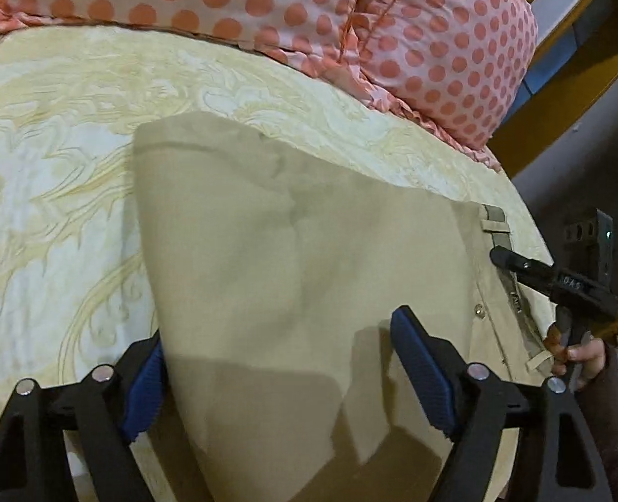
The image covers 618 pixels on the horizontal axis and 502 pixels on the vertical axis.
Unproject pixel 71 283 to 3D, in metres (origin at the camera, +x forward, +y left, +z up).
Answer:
(0.089, 0.090, -0.014)

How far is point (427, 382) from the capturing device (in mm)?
86

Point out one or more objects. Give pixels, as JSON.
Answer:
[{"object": "yellow patterned bedspread", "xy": [27, 208]}]

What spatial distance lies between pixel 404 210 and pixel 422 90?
296mm

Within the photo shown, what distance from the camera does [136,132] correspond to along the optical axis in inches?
4.95

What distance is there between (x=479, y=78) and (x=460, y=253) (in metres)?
0.37

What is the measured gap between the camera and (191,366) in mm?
87

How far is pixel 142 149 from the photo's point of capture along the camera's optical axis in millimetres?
119

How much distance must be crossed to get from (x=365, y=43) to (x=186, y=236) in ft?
1.29

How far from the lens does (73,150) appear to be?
11.1cm

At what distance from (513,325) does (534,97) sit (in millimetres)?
1807

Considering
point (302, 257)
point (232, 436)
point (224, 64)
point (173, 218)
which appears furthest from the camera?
point (224, 64)

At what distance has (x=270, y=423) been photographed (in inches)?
3.51

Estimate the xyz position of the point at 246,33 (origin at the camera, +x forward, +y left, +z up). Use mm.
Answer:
(237, 59, 214)

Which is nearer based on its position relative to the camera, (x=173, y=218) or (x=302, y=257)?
(x=173, y=218)

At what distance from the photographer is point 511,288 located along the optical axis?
25.0 cm

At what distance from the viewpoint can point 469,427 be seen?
0.06 metres

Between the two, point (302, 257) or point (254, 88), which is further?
point (254, 88)
